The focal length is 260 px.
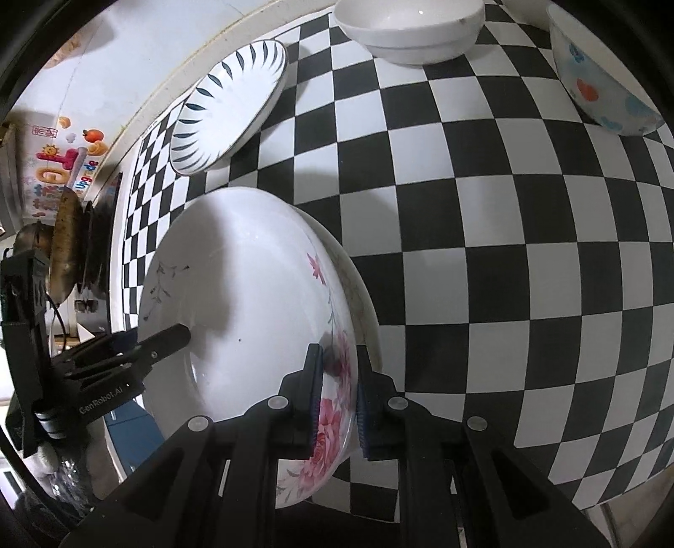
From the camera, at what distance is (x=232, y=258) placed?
16.6cm

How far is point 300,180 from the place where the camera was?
0.569ft

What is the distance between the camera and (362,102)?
0.152 metres

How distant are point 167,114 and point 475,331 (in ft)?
1.643

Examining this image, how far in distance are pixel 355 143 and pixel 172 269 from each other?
0.542 feet

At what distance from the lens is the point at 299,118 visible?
175mm

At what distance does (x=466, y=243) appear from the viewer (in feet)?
0.421

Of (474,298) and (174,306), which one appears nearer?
(474,298)

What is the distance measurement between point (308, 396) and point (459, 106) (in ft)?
0.593

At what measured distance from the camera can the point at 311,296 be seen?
0.140 metres

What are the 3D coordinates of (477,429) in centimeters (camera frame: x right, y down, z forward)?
(4.2, 4.2, 6.0)

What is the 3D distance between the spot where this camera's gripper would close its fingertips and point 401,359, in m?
0.041

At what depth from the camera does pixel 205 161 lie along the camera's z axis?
21.9cm

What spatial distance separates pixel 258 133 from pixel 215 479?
0.776ft

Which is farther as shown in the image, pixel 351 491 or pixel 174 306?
pixel 174 306

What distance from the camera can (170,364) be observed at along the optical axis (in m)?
0.178

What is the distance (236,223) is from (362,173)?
0.085m

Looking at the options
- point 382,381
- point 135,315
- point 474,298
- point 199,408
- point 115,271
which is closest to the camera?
point 382,381

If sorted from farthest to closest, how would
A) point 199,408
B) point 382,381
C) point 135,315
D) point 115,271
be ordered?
point 115,271, point 135,315, point 199,408, point 382,381

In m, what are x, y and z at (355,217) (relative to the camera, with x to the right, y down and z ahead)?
(0.012, -0.042, 0.156)

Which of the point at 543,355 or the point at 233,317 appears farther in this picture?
the point at 233,317

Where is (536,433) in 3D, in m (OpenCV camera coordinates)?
(0.121, 0.089, 0.103)

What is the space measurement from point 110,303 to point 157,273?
37.4 cm

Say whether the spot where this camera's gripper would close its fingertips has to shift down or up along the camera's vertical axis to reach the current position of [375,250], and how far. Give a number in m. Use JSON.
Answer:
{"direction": "up", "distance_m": 0.058}

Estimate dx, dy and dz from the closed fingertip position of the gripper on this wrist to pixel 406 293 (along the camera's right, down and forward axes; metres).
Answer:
(0.039, -0.032, 0.014)

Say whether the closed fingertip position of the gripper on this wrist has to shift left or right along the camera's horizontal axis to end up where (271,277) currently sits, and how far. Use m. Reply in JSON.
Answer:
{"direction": "left", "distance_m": 0.040}

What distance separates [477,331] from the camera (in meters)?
0.126
